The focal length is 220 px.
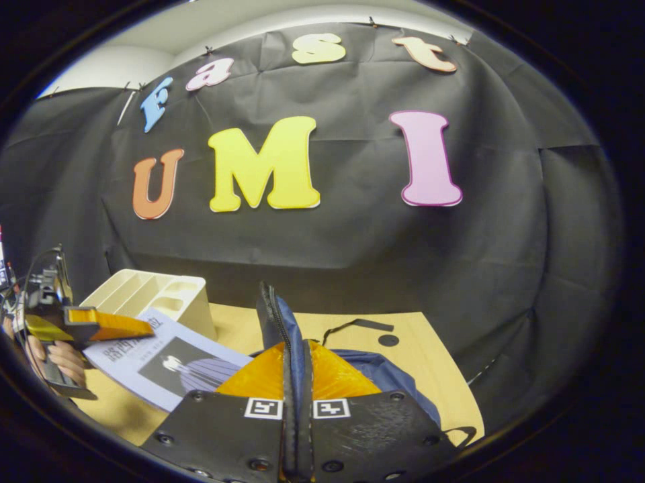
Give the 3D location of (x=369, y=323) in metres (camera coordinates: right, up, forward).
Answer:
(0.146, -0.275, 0.584)

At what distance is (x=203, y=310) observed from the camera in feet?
1.387

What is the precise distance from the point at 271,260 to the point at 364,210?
30.3 centimetres

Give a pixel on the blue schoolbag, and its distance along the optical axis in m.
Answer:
[390, 376], 0.316 m

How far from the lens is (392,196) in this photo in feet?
1.696

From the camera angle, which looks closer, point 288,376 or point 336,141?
point 288,376

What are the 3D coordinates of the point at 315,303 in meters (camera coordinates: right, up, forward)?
(-0.019, -0.215, 0.630)

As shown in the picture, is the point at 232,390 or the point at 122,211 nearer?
the point at 232,390

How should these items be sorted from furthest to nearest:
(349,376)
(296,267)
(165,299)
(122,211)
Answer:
1. (122,211)
2. (296,267)
3. (165,299)
4. (349,376)

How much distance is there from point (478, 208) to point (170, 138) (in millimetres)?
1108

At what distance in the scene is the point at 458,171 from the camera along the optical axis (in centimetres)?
44.9

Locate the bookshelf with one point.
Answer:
(152, 295)

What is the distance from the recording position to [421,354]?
0.423m

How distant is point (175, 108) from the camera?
1.904 feet

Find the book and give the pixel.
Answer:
(164, 355)

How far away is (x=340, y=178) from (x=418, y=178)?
0.673 feet

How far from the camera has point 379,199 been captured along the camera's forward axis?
529mm

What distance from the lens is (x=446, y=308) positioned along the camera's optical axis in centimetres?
55.8

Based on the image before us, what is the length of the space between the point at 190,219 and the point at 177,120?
0.514m

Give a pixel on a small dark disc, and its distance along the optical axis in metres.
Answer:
[387, 340], 0.500 metres

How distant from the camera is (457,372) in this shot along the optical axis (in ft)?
1.068
